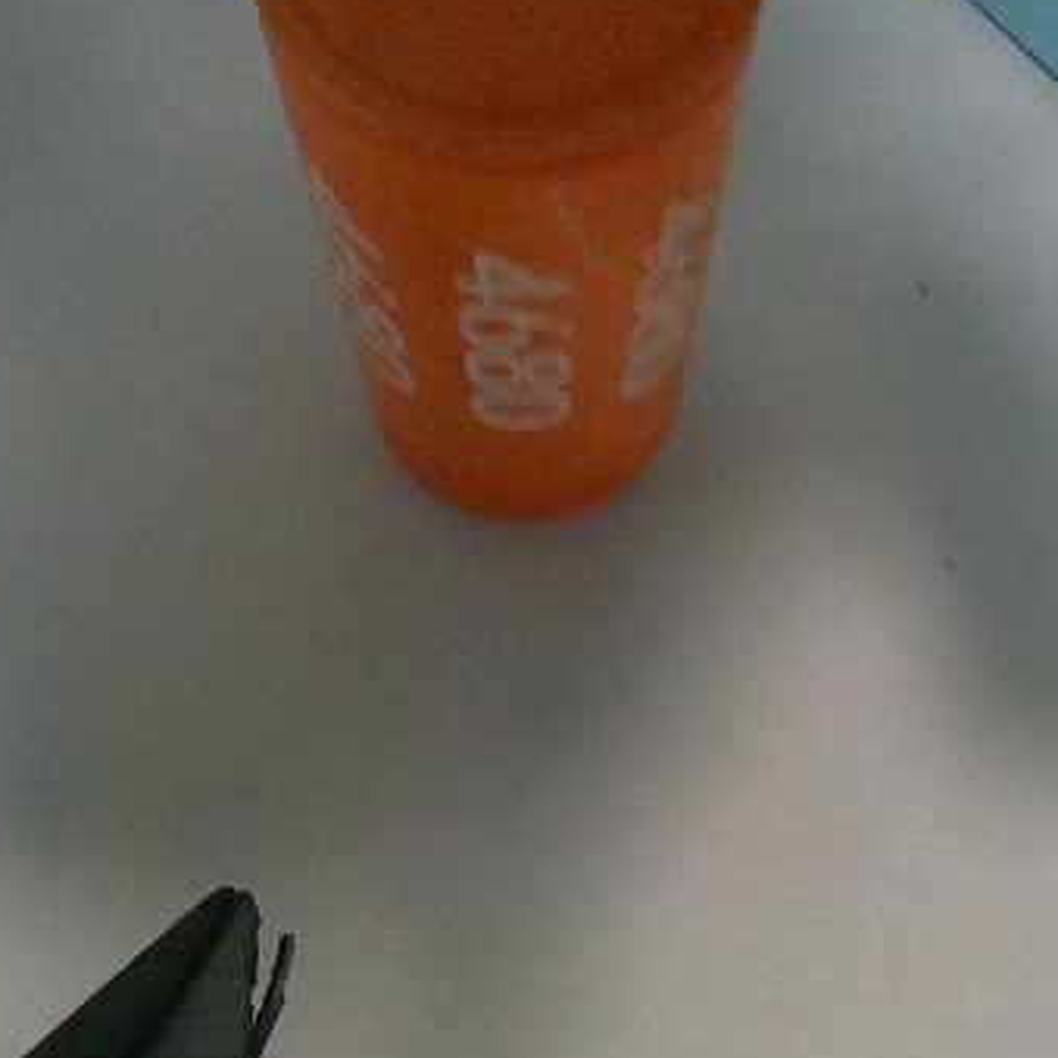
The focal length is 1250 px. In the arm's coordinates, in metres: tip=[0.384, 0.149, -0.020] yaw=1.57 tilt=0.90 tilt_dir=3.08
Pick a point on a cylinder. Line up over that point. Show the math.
Cylinder: at (510, 170)
Going straight down, the gripper lands at: (629, 976)
Offset right in the image: about -0.019 m
Offset up in the image: about 0.059 m
Image right, in the arm's axes = (cos(yaw), sin(yaw)) = (cos(1.57), sin(1.57)) = (0.001, 1.000)
Image up, in the arm's axes = (-sin(yaw), cos(yaw)) = (-1.000, 0.001)
Move = offset right * image right + offset up * image up = -0.019 * (0.001, 1.000) + 0.059 * (-1.000, 0.001) = (-0.059, -0.019) m
Target = tip + move = (0.384, 0.149) + (-0.059, -0.019) = (0.325, 0.130) m
Distance to move = sqrt((-0.059)^2 + (-0.019)^2) = 0.062 m
Lined up before the move (within 0.02 m)? 0.062 >= 0.02, so no
